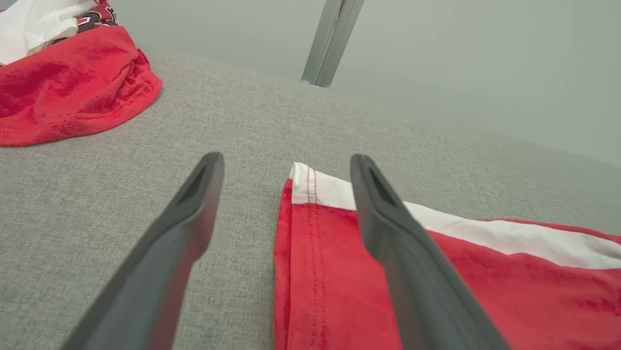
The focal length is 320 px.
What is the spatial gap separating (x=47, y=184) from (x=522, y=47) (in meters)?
0.897

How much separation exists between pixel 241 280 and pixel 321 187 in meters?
0.087

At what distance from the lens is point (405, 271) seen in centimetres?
7.5

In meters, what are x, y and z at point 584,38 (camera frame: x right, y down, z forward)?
(0.617, -0.308, 0.727)

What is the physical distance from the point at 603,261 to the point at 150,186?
0.344m

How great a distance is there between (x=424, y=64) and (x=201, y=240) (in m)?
0.770

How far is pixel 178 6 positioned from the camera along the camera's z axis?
61.4 cm

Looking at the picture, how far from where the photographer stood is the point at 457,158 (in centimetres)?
37.2

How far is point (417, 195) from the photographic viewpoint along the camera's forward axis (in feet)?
0.962

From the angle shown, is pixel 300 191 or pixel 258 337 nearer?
pixel 258 337

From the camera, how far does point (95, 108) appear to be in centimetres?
22.9

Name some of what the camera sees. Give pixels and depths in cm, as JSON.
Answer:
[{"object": "red cloth", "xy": [529, 304], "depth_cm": 23.6}]

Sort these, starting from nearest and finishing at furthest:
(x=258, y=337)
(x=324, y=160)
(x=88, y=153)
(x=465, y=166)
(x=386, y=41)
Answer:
(x=258, y=337) < (x=88, y=153) < (x=324, y=160) < (x=465, y=166) < (x=386, y=41)

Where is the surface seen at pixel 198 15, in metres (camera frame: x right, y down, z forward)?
(-0.238, -0.341, 0.628)

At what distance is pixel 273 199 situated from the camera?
23.5cm

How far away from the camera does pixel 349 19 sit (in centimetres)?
66.2

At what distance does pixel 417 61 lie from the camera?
28.94 inches

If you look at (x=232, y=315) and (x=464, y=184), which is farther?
(x=464, y=184)
